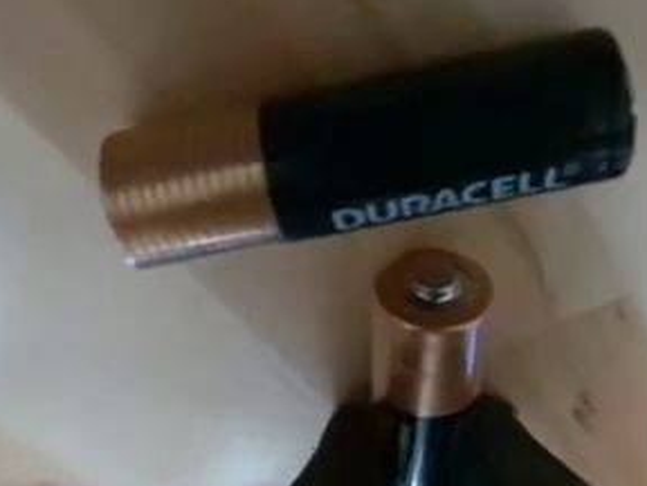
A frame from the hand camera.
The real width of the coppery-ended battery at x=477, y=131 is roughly 1.2 centimeters.
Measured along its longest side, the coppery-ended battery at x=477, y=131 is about 4.4 centimeters.
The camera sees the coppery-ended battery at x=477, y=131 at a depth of 6.1 centimeters.
